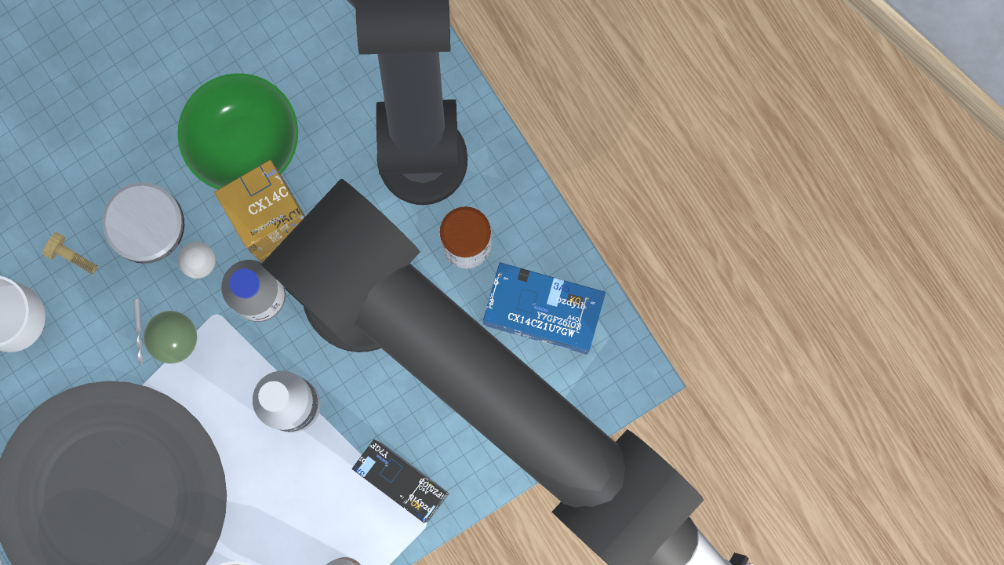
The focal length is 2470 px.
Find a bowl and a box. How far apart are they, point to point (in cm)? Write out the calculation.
Bowl: at (236, 129), depth ~ 268.8 cm
Box: at (400, 481), depth ~ 247.7 cm
Gap across the image ~ 41.1 cm
Depth gap = 268.8 - 247.7 = 21.1 cm
Straight-line distance = sqrt(gap across the image**2 + depth gap**2) = sqrt(41.1**2 + 21.1**2) = 46.2 cm
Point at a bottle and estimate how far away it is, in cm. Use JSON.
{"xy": [252, 291], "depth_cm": 252.0}
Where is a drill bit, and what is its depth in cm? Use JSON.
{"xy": [138, 329], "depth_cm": 266.9}
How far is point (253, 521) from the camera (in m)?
2.65
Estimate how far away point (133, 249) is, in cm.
264.6
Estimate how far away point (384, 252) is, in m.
2.09
